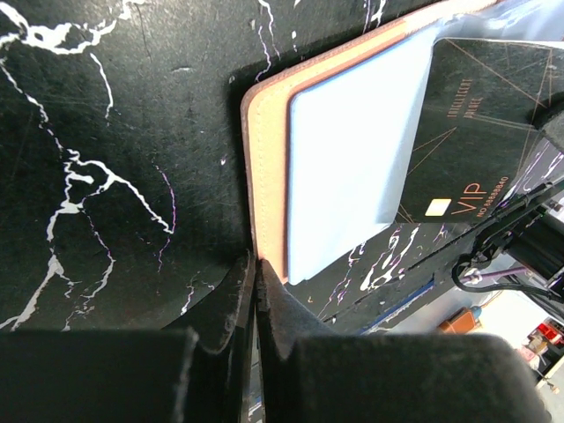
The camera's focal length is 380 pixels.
Input: What is the depth value of the spot at 431,270? Use millimetres. Answer in JSON.
Output: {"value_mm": 369}
Input: how far away is the spot at 144,78 from the spot at 560,226
Use millimetres. Answer in JSON.
Output: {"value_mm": 480}
Input: Which of these is closer to the viewer: the spot at 179,216 or the spot at 560,226? Answer in JSON.
Output: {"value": "spot at 179,216"}
Input: Hey, which is nearer the camera, the spot at 33,320 or the spot at 144,78? Answer in JSON.
Output: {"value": "spot at 144,78"}
